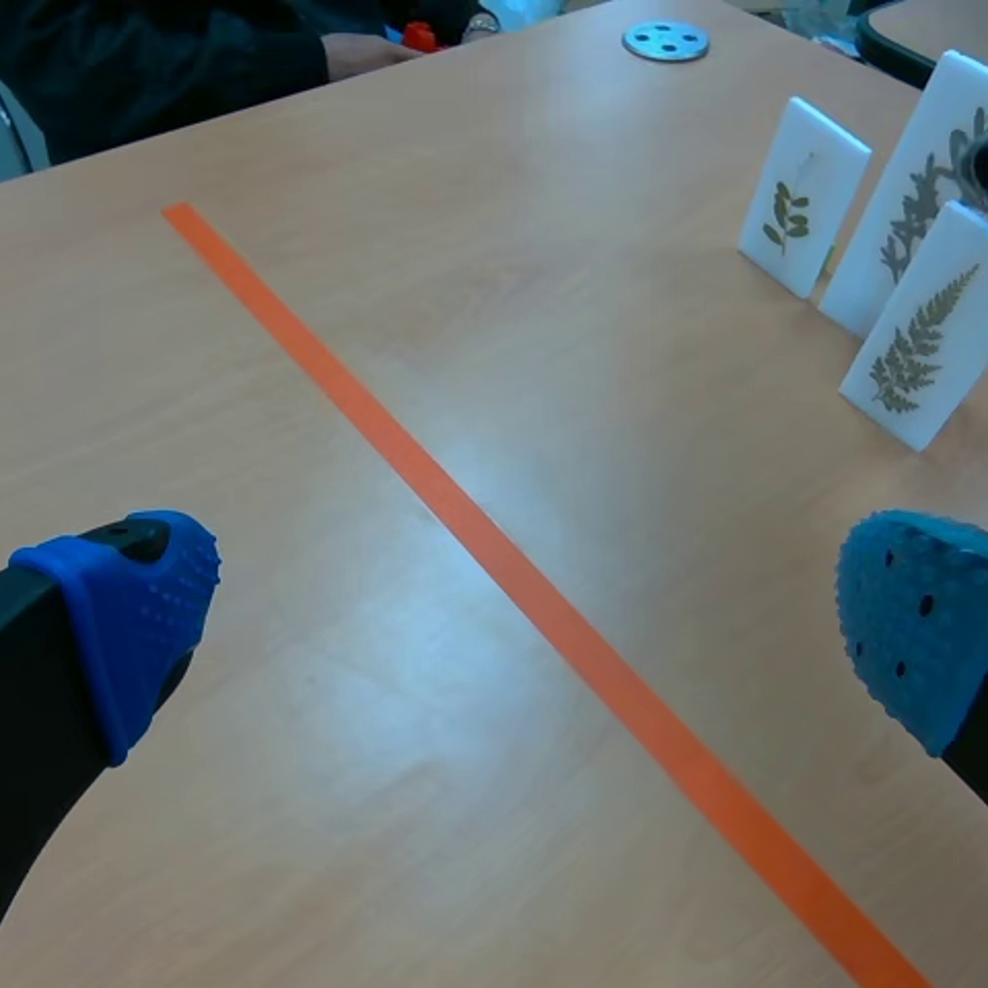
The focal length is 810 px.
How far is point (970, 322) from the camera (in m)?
0.359
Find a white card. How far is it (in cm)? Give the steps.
Pixel: (816, 165)
Edges: (775, 276), (831, 122)
Size in the image = sqrt((831 - 775)^2 + (276 - 122)^2) = 164 px
Real size ≈ 8.8 cm
Distance = focal length * real size / size in the image = 810 * 8.8 / 164 = 43.5 cm
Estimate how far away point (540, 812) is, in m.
0.298
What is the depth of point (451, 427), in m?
0.404
